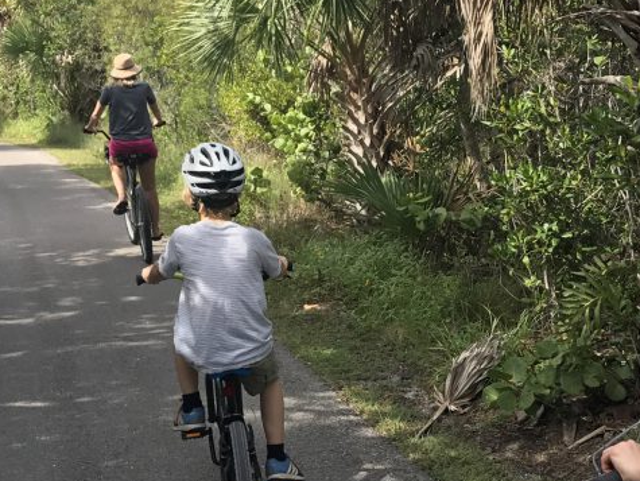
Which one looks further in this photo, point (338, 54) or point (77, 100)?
point (77, 100)

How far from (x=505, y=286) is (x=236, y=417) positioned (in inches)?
165

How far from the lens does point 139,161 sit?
418 inches

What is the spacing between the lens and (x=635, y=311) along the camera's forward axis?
5701mm

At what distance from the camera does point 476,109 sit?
22.3ft

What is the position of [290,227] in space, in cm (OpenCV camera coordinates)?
(-33, -16, 1210)

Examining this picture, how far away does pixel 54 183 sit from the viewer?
19.3 m

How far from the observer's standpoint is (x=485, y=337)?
6.63 metres

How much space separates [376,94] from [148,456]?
5670mm

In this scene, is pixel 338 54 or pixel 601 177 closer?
pixel 601 177

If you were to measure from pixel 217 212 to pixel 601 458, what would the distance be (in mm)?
2563

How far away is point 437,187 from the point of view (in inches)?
381

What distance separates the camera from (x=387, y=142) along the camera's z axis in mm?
10820

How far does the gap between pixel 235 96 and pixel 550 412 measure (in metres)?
10.9

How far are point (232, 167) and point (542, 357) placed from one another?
2.33 meters

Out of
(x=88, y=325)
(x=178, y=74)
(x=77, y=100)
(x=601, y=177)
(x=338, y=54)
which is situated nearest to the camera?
(x=601, y=177)

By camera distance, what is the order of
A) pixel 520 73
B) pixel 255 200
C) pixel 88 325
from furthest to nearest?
pixel 255 200, pixel 88 325, pixel 520 73

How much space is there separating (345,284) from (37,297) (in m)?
2.88

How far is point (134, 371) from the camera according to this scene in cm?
748

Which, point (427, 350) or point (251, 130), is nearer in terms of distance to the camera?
point (427, 350)

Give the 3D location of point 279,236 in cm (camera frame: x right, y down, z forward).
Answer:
(-44, -5, 1172)

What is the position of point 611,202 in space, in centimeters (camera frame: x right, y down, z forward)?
(165, -21, 589)

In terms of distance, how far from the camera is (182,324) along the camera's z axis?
4.73 m
